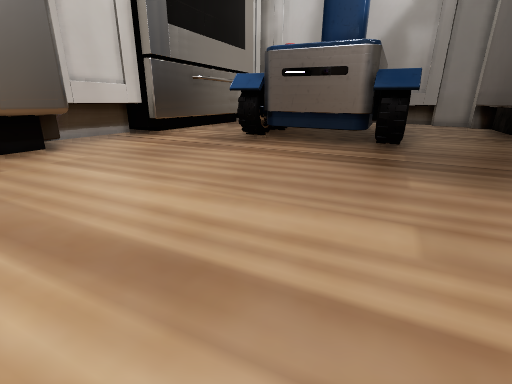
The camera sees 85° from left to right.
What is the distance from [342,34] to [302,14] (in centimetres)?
70.4

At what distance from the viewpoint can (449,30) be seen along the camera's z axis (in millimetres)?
1298

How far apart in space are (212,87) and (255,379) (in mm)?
1245

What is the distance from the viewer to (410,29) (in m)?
1.37

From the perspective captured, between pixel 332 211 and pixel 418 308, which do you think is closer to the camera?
pixel 418 308

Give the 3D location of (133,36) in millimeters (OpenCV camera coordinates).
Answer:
(-390, -495, 886)

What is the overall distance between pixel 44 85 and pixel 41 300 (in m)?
0.59

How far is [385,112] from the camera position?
71.2cm

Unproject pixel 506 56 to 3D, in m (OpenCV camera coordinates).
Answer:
(0.893, -0.483, 0.991)

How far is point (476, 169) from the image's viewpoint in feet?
1.68

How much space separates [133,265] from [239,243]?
0.273 feet

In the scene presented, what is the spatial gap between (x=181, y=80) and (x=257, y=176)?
0.77 metres

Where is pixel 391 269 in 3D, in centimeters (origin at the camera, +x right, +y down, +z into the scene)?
(9.9, 5.7, 20.3)

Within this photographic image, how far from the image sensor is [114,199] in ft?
1.10

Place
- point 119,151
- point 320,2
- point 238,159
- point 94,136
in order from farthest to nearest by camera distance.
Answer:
point 320,2 → point 94,136 → point 119,151 → point 238,159

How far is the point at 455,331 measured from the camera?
14.9 cm

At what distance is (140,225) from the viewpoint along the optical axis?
0.881ft

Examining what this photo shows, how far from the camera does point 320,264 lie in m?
0.21

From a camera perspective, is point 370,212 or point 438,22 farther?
point 438,22

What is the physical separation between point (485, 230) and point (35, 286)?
37.4 centimetres

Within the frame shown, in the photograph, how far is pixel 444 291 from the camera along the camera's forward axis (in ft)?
0.59

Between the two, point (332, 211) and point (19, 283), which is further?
point (332, 211)

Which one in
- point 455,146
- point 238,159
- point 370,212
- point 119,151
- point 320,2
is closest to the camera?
point 370,212
